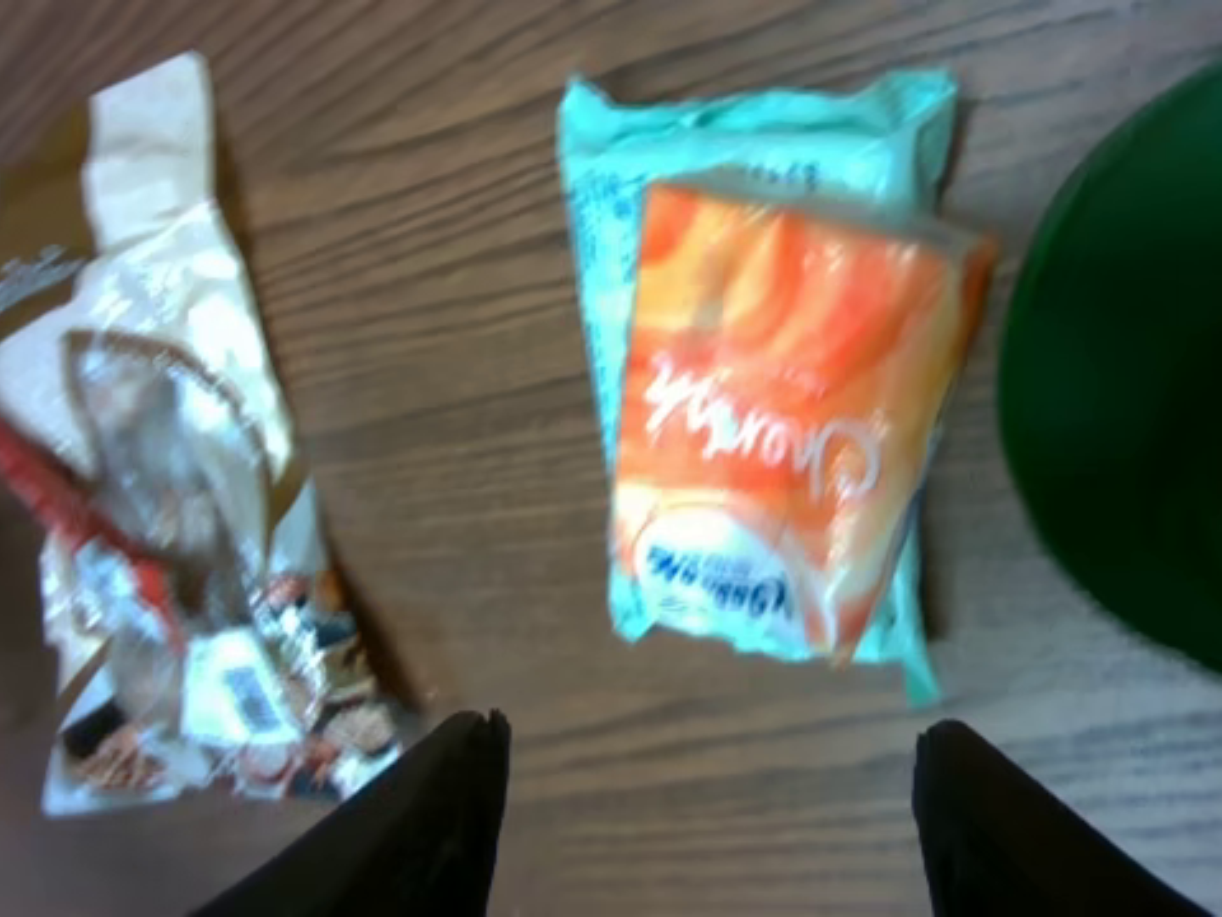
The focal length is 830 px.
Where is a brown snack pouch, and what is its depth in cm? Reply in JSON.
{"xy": [131, 424], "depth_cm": 24.7}
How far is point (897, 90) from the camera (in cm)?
13.9
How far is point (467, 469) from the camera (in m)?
0.230
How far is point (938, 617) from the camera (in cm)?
18.6
